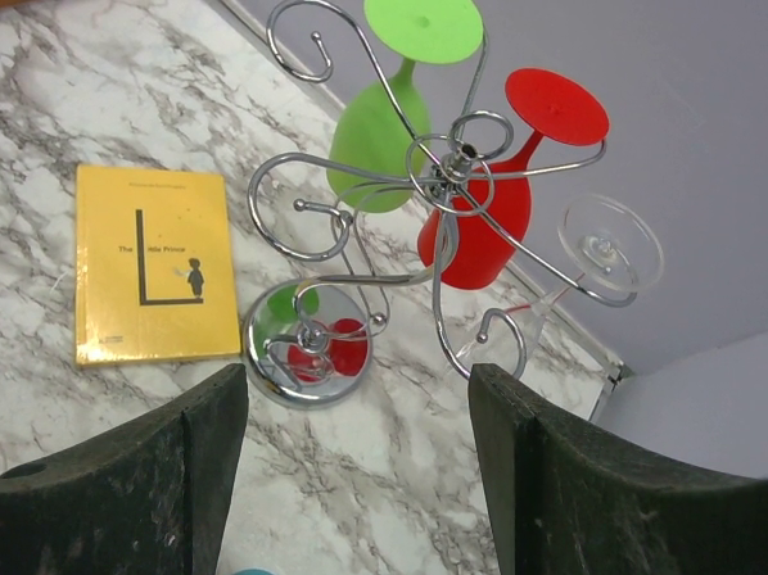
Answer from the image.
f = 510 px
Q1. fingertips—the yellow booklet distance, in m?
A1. 0.428 m

